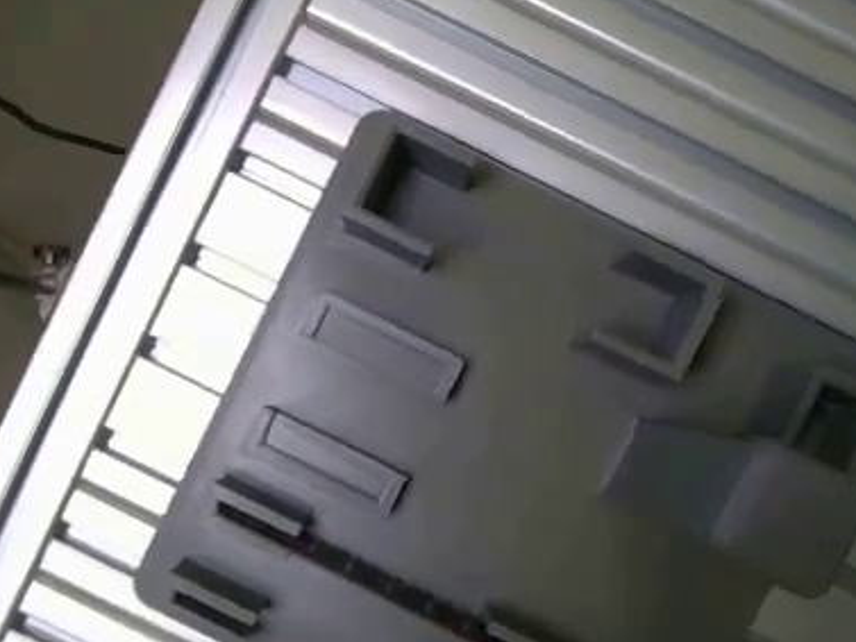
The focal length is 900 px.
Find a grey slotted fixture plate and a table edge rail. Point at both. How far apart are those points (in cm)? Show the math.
Grey slotted fixture plate: pixel (527, 443), depth ≈ 33.3 cm
Table edge rail: pixel (110, 341), depth ≈ 34.3 cm
Gap in the image plane ≈ 16.3 cm
Depth gap = 34.3 - 33.3 = 1.0 cm
Total distance = √(gap in the image plane² + depth gap²) = √(16.3² + 1.0²) = 16.3 cm
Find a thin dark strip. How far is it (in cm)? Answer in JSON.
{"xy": [375, 581], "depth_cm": 32.7}
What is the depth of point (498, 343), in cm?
33.2
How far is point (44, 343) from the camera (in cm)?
34.2
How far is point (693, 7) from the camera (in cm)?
33.4
